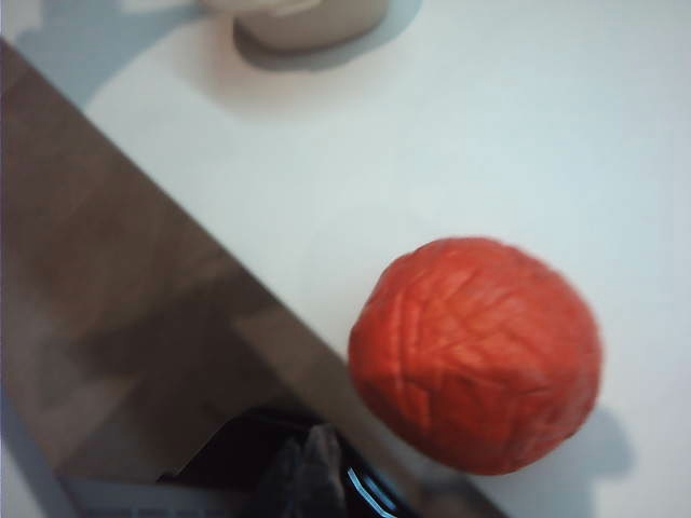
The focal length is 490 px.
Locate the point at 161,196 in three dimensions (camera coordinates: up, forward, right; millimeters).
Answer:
(34, 273, -105)

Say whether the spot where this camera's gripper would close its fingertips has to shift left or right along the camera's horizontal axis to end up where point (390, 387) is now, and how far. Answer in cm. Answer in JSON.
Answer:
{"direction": "right", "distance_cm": 2.0}

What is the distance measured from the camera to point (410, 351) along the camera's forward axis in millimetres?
138

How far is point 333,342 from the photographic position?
0.210 meters

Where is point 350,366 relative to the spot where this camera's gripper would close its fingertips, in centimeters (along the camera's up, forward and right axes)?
(0.1, 6.7, 0.8)

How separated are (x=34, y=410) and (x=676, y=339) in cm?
135.2

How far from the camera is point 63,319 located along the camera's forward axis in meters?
1.237

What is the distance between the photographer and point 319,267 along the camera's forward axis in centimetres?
22.6

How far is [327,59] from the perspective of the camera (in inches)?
10.86

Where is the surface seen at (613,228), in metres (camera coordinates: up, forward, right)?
(0.012, 0.200, 0.106)

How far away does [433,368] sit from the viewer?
0.134 m

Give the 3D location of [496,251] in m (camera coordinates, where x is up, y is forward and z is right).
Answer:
(0.002, 0.151, 0.044)

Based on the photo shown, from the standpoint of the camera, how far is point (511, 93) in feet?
0.781

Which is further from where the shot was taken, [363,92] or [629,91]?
[363,92]

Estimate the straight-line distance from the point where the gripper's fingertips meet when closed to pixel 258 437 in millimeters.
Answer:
834

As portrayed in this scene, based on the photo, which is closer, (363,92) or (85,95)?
(363,92)

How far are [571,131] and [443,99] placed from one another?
6.2 cm

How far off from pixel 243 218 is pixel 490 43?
0.508 feet

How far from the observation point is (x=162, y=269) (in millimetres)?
1214

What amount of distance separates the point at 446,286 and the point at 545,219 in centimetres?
8.8

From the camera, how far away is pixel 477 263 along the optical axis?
0.478 feet

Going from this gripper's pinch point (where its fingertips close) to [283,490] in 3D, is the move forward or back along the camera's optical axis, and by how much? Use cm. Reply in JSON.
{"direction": "back", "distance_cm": 1.8}

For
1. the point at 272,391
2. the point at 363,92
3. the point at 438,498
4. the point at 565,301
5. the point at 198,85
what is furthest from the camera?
the point at 272,391

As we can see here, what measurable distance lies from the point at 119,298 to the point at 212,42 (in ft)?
3.470

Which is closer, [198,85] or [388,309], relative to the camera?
[388,309]

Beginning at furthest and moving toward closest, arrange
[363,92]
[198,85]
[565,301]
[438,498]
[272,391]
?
1. [272,391]
2. [198,85]
3. [363,92]
4. [438,498]
5. [565,301]

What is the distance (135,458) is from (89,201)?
2.343 feet
